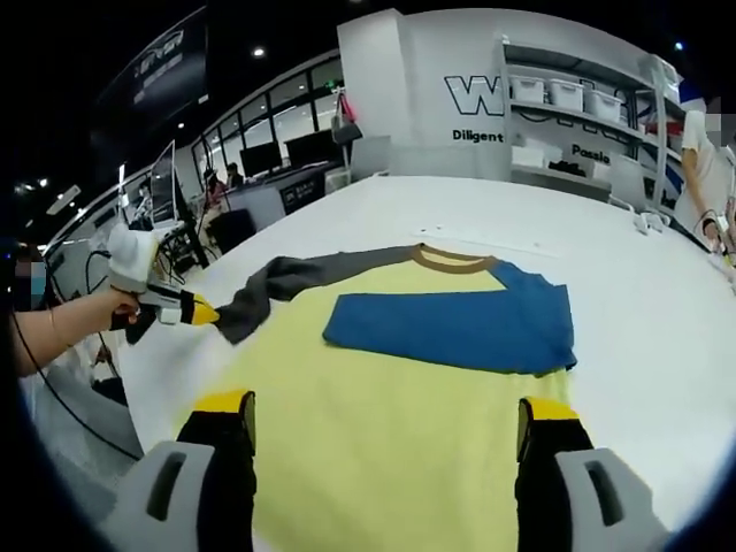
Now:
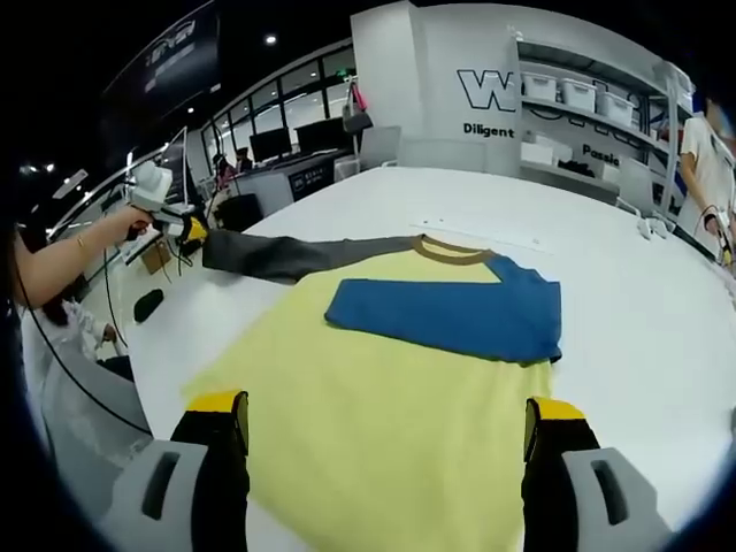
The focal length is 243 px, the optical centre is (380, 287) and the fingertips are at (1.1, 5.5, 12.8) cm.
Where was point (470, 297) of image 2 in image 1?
[476, 307]
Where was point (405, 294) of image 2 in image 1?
[407, 308]
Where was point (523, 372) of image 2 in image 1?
[538, 382]
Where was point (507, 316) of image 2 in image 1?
[517, 325]
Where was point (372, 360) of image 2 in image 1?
[375, 379]
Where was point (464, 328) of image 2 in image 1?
[472, 340]
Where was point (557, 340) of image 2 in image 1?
[571, 347]
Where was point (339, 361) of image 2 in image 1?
[341, 384]
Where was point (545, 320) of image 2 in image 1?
[556, 326]
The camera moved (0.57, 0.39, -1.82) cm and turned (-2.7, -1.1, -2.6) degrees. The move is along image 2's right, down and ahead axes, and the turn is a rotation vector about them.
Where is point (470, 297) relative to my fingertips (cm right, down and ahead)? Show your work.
Match in image 1: (476, 307)
Lens distortion: too large to triangulate
Depth ≈ 29.0 cm
Right of the camera ≈ 11.2 cm
Down from the camera ≈ 1.2 cm
Offset = (right, down, depth) − fingertips = (11.2, 1.2, 29.0) − (1.1, 5.5, 12.8) = (10.1, -4.3, 16.2) cm
Is that point where the fingertips would close? no
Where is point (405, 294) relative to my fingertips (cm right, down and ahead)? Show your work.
Match in image 1: (407, 308)
Lens distortion: small
With the camera's turn undone = (407, 308) rotated by (2.7, 1.1, 2.6) degrees = (411, 298)
Shift in x = 411 − 405 = 6 px, too small to triangulate
Depth ≈ 30.9 cm
Right of the camera = (x − centre x) × depth / focal length = (405 − 380) × 30.9 / 243 = 3.2 cm
Down from the camera = (y − centre y) × depth / focal length = (294 − 287) × 30.9 / 243 = 0.9 cm
Offset = (right, down, depth) − fingertips = (3.2, 0.9, 30.9) − (1.1, 5.5, 12.8) = (2.1, -4.6, 18.1) cm
Is that point where the fingertips would close? no
